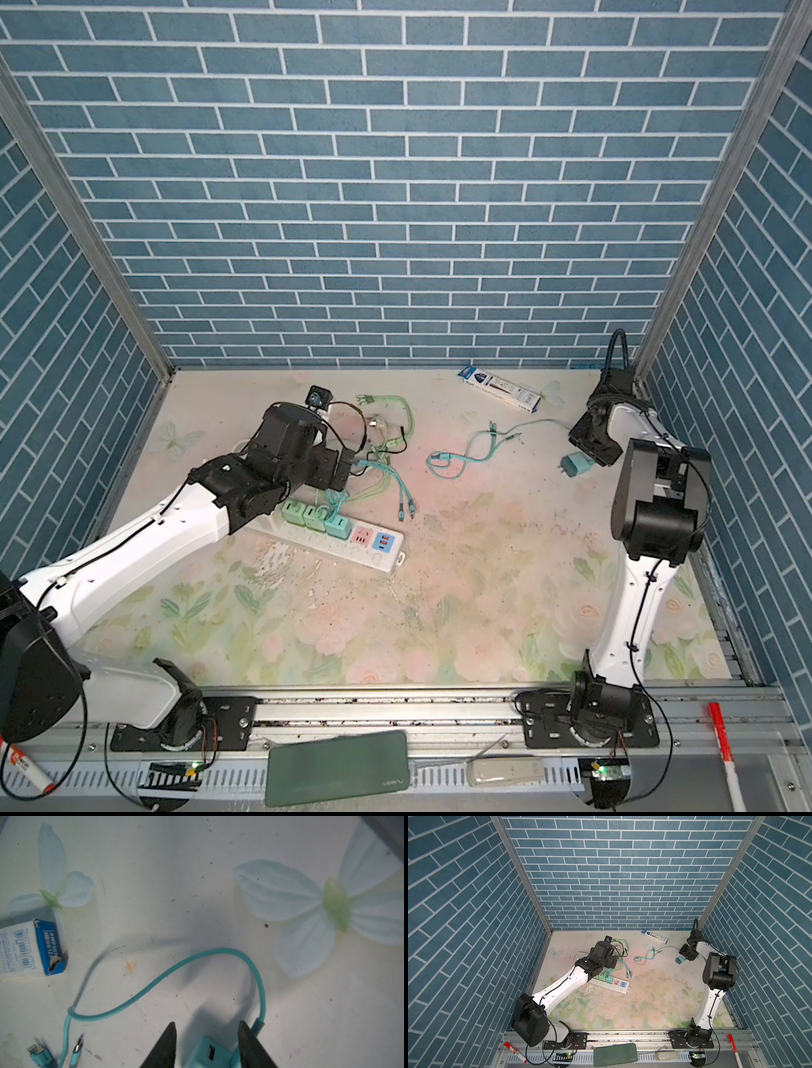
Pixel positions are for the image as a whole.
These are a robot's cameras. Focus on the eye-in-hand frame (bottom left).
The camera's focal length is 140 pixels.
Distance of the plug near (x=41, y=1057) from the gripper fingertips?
My estimate: 20 cm.

